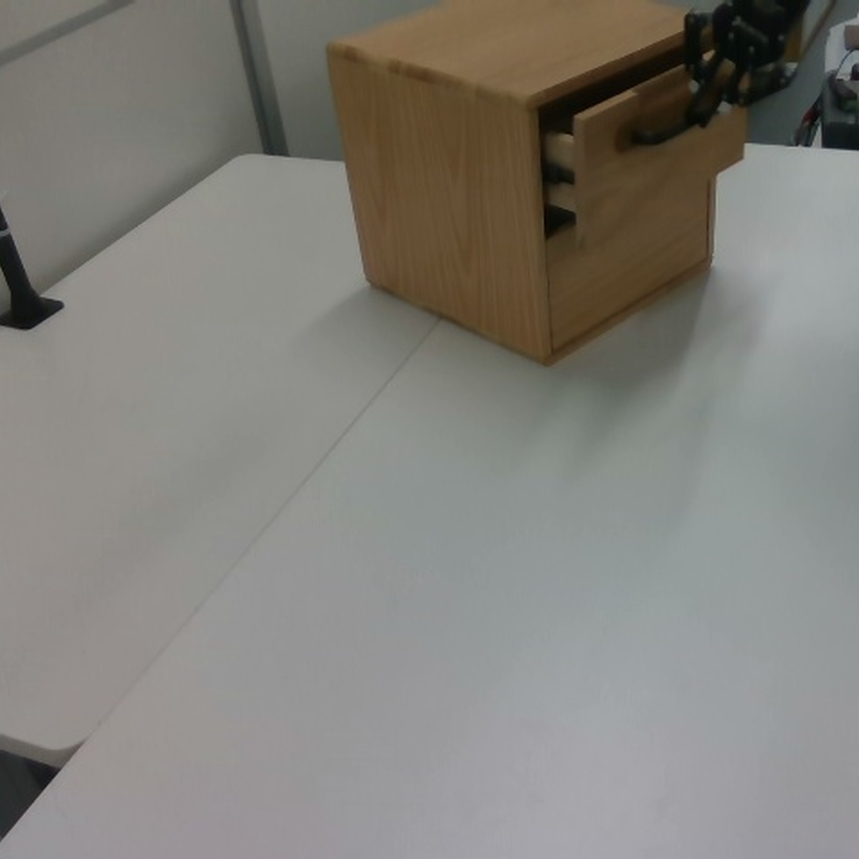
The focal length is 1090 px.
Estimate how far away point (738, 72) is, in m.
1.15
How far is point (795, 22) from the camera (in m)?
1.10
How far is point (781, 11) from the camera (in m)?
1.08
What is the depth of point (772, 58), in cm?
112.9
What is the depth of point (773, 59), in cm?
113.0
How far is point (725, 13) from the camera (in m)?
1.12
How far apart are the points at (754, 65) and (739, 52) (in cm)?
2.0
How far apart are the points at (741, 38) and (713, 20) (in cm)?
3.5
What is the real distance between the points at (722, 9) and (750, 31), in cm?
3.7
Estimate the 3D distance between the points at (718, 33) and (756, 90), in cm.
7.1
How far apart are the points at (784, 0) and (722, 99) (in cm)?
12.7
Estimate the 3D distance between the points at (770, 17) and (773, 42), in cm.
3.9
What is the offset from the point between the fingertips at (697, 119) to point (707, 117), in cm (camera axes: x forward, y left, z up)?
-1.7, -0.9, -0.3
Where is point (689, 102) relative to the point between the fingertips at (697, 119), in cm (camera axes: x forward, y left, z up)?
-1.4, 1.0, 1.4
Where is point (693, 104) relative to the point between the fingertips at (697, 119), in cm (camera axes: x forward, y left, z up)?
-1.9, 0.7, 1.0
